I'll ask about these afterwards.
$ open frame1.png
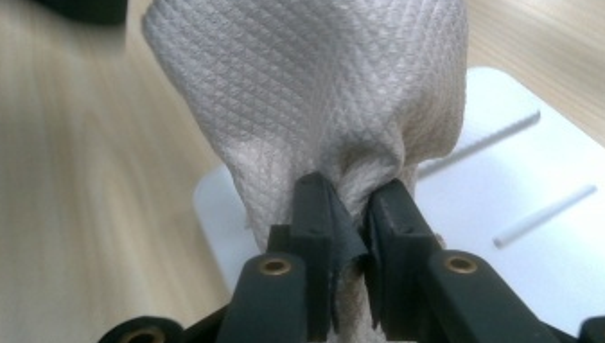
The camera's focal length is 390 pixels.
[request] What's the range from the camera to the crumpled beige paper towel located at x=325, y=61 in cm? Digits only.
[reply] 8.4
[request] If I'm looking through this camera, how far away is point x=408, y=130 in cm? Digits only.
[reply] 8.7
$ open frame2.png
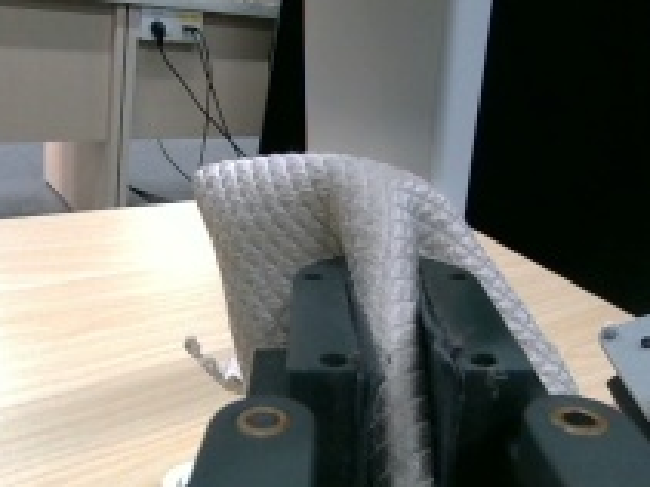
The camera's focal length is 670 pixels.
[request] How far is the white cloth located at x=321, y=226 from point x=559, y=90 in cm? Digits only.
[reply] 134.4
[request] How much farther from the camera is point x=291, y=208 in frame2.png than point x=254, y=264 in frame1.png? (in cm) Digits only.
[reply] 5.1
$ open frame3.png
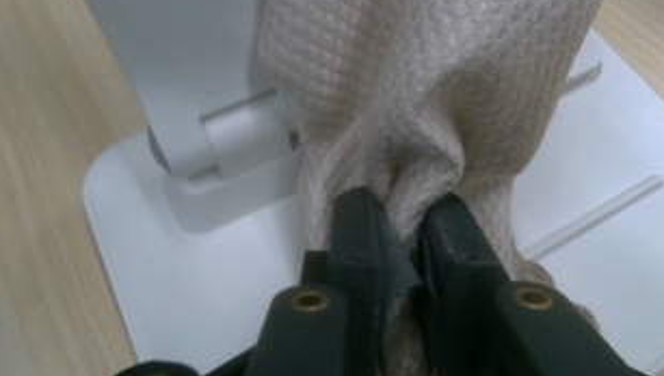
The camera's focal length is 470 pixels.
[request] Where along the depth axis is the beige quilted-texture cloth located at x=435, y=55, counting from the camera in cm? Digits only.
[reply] 7.5
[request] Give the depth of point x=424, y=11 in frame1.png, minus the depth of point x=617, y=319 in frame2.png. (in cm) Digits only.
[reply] -50.1
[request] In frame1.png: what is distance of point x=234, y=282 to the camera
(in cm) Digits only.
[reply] 12.3
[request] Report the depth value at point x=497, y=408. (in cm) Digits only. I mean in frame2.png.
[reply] 7.6
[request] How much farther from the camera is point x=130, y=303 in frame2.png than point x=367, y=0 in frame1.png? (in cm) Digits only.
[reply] 39.2
